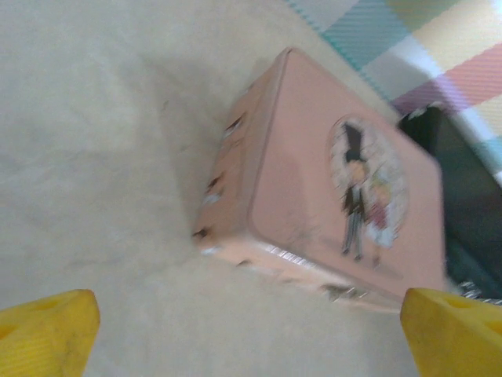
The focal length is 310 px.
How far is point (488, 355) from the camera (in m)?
0.063
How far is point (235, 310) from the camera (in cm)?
27.0
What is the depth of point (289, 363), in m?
0.286
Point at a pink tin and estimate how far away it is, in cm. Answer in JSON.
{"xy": [337, 197], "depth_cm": 24.9}
